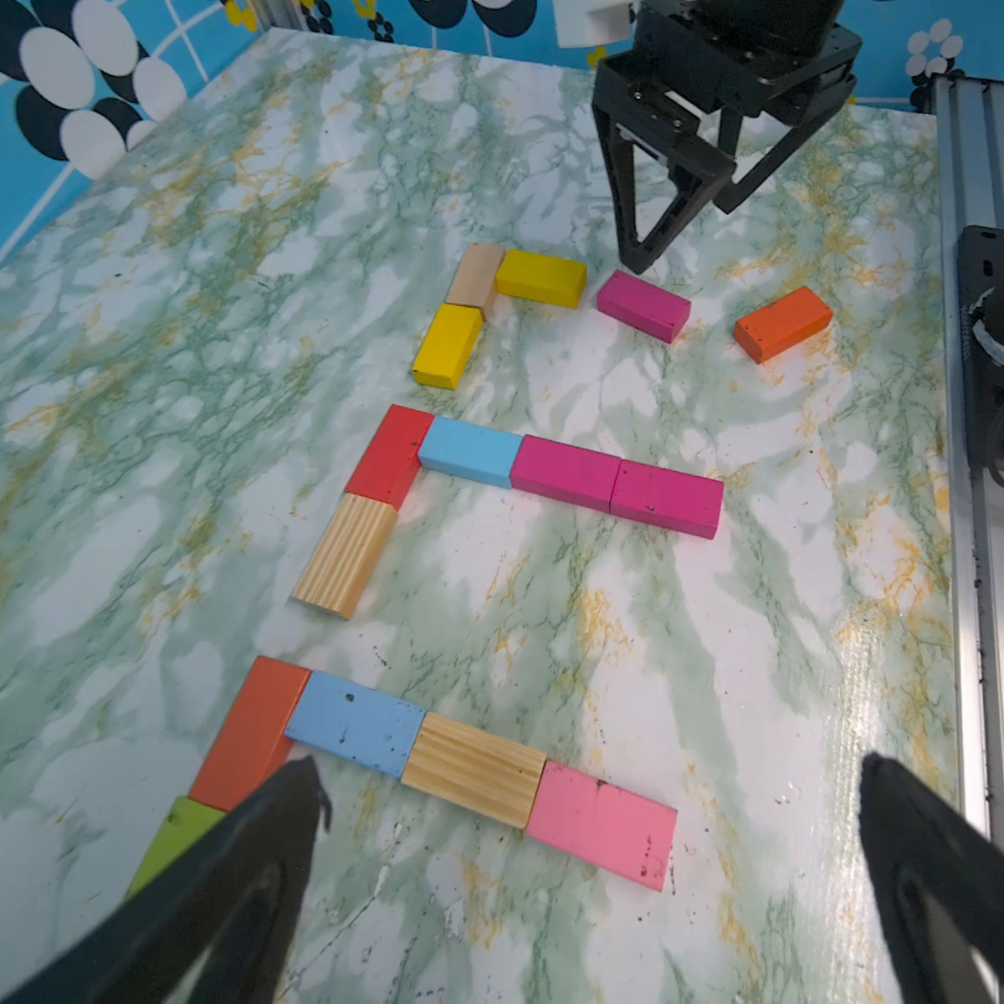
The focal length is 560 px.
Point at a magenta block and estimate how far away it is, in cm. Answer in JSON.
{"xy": [632, 301], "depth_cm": 38.8}
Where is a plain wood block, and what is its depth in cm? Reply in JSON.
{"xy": [471, 768], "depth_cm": 25.2}
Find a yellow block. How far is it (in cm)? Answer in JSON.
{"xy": [454, 329], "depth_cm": 38.2}
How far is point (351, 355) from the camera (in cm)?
39.1
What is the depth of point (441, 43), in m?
0.661
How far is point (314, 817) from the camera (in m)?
0.097
